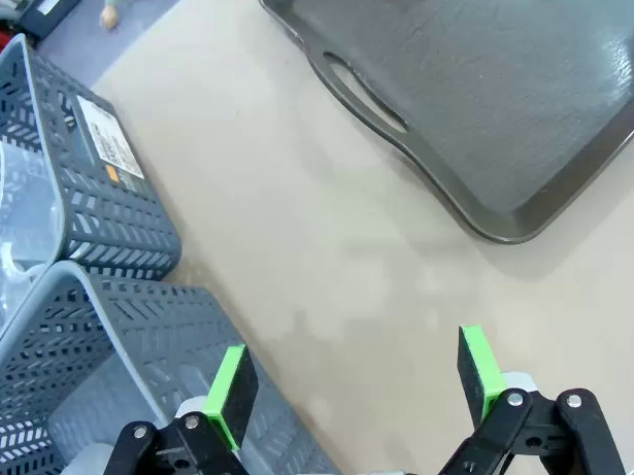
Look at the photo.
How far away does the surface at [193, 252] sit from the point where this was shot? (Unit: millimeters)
About 277mm
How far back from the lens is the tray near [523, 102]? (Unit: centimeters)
About 22.4cm
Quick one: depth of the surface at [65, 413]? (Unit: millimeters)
About 291mm
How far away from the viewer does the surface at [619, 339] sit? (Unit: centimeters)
About 19.4cm
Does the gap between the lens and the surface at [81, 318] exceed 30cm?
No
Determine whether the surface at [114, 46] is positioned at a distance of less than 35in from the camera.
No
